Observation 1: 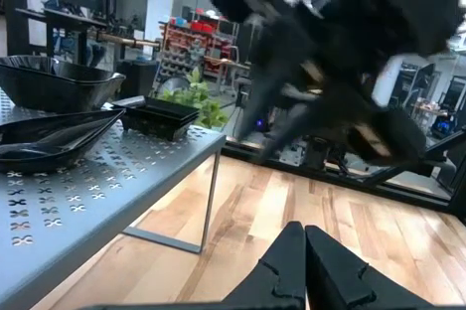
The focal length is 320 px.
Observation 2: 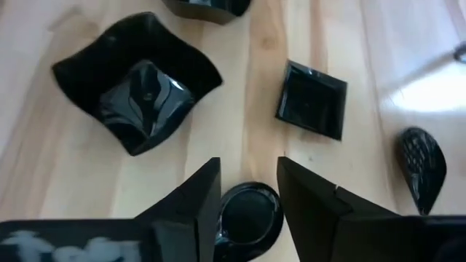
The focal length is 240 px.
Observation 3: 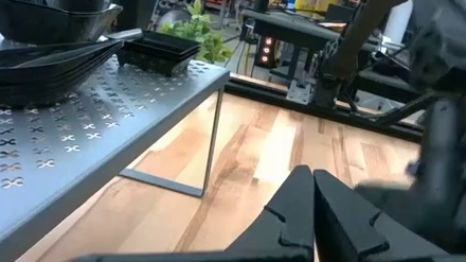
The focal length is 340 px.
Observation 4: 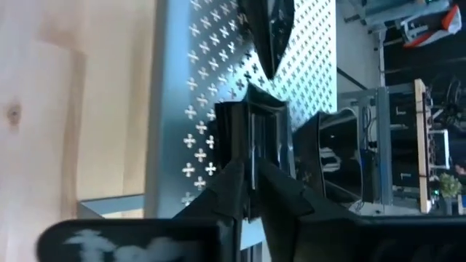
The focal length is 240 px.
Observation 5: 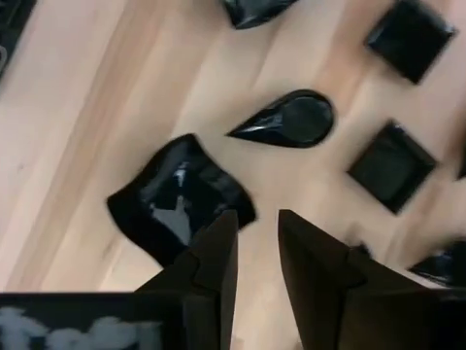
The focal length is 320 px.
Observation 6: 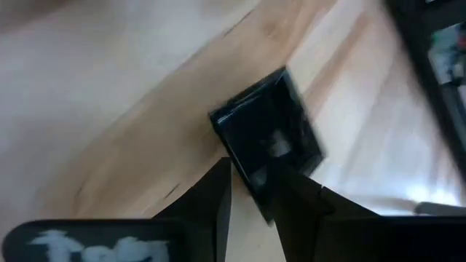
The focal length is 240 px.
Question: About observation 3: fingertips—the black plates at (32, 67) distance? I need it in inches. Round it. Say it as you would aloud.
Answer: Seven inches

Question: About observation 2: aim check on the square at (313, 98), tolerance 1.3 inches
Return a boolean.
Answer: False

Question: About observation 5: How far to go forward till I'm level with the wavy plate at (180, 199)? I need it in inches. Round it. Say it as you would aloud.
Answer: Five inches

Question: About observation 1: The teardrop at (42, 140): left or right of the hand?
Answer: Left

